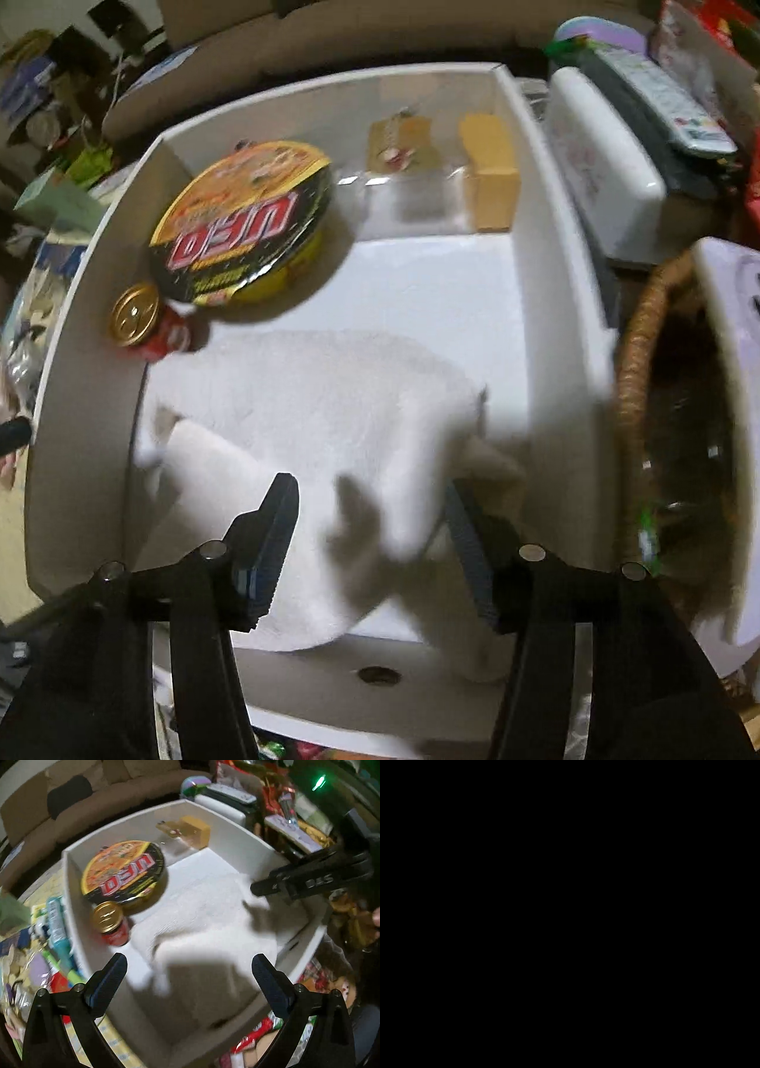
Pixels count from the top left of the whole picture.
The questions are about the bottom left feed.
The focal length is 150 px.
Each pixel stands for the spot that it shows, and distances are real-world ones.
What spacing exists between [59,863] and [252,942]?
1.844ft

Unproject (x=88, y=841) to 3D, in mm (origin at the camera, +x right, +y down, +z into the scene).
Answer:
(-206, -148, 238)

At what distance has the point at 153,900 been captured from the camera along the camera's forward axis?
280 mm

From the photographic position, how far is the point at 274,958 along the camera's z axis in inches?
7.82

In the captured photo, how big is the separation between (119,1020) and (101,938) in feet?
0.468

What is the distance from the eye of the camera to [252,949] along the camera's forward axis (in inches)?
8.16

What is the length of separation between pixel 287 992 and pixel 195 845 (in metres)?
0.345

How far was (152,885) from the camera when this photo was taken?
23.3 centimetres

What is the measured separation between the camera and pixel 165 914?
0.207 meters

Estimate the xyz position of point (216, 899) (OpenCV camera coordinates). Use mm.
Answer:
(38, -21, 220)

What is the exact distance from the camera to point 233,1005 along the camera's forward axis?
16.0 cm

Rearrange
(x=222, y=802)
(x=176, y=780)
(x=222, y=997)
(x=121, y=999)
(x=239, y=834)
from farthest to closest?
(x=176, y=780)
(x=222, y=802)
(x=239, y=834)
(x=222, y=997)
(x=121, y=999)

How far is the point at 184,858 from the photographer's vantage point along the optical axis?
13.20 inches

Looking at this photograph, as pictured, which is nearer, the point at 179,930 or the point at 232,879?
the point at 179,930

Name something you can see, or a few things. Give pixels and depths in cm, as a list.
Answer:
- white towel (202, 926): 21.3 cm
- noodle bowl (122, 871): 25.0 cm
- yellow carton (197, 831): 30.5 cm
- gold lid (109, 920): 19.1 cm
- white storage box (72, 881): 20.2 cm

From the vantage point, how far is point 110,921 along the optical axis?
0.191 metres

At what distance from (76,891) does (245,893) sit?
0.891ft
